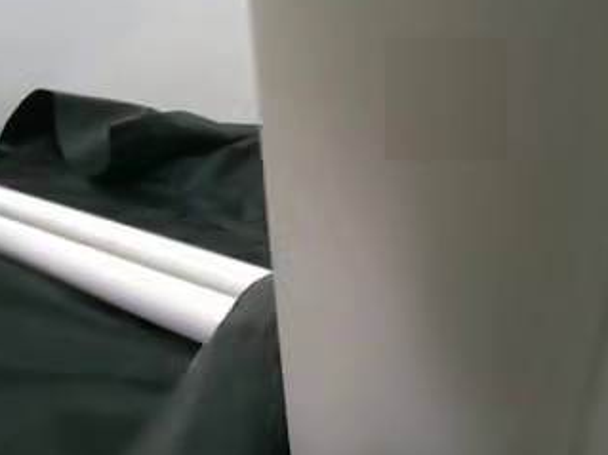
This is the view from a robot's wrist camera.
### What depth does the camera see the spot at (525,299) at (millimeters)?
approximately 50 millimeters

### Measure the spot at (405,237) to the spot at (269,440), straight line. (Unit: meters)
approximately 0.020 meters

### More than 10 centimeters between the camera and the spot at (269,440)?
no

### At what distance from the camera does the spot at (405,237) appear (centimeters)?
approximately 5.2 centimeters

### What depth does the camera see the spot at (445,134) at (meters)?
approximately 0.047 meters

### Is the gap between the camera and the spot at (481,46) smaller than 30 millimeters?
no

